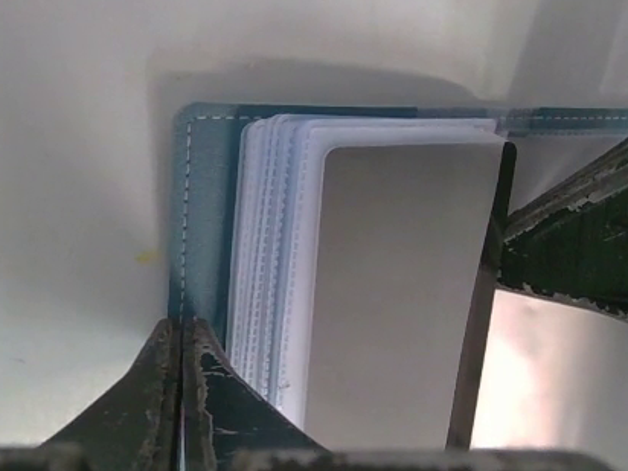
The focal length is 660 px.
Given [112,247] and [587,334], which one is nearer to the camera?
[112,247]

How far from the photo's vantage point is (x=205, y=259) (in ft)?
0.49

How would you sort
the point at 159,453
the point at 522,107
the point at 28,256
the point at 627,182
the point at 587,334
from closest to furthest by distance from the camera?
the point at 159,453, the point at 28,256, the point at 627,182, the point at 522,107, the point at 587,334

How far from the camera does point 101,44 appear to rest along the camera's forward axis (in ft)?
0.42

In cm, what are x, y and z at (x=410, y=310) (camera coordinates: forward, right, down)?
(18.0, 2.4, 2.0)

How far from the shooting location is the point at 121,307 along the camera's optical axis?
142 millimetres

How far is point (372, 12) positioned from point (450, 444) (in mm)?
122

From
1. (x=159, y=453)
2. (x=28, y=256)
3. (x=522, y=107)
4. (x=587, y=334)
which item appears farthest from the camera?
(x=587, y=334)

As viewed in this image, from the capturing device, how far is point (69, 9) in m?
0.12

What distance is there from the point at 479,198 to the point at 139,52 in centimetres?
9.7

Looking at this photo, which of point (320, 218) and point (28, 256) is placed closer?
point (28, 256)

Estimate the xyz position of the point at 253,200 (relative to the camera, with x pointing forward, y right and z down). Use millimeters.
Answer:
(151, -14, -8)

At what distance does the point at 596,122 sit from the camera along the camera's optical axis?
199 millimetres

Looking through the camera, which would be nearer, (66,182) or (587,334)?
(66,182)

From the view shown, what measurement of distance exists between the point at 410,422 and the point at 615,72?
111 millimetres

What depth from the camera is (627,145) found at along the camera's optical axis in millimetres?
160

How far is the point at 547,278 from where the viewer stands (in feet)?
0.56

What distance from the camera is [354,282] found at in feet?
0.56

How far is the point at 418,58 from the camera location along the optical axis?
16.6 cm

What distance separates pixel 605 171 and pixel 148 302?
0.343 ft

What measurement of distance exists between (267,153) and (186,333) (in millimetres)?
45

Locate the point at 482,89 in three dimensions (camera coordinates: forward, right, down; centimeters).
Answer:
(17.8, 4.1, -3.7)

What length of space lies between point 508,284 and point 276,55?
0.08 m
